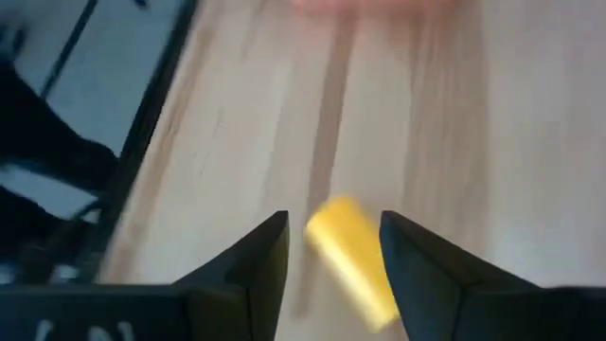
Question: Do we move right or left to line up with the yellow block at column 352, row 255?
Answer: right

Question: How far must you still advance to be level with the yellow block at column 352, row 255? Use centimetres.
Answer: 3.1 cm

Question: Up or down in the image to point at the yellow block at column 352, row 255?
Answer: down

